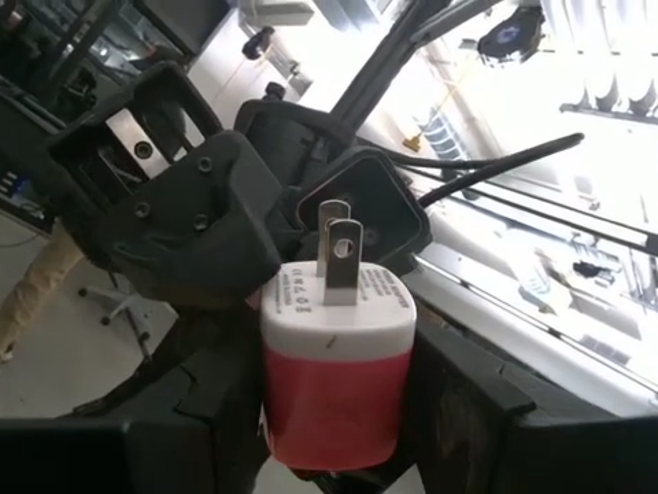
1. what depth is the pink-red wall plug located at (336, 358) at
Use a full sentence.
The depth at the pink-red wall plug located at (336, 358) is 3.2 inches.
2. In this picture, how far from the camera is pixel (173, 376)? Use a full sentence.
Relative to the camera, pixel (173, 376) sits at a depth of 2.7 inches.
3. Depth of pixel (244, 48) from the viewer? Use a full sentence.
In this image, the depth of pixel (244, 48) is roughly 162.8 inches.
